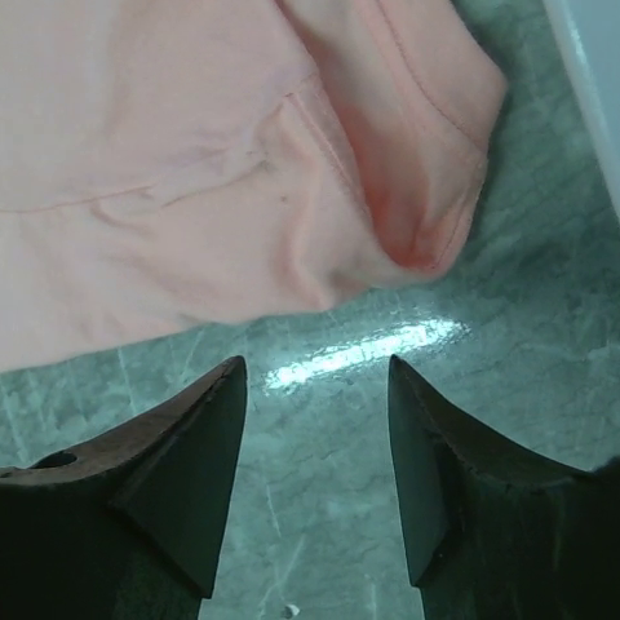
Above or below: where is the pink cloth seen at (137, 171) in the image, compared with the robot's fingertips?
above
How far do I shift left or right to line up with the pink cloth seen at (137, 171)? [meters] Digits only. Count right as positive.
-0.079
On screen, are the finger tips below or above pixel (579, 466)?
above
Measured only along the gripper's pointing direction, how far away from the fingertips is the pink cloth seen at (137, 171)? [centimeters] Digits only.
10.1
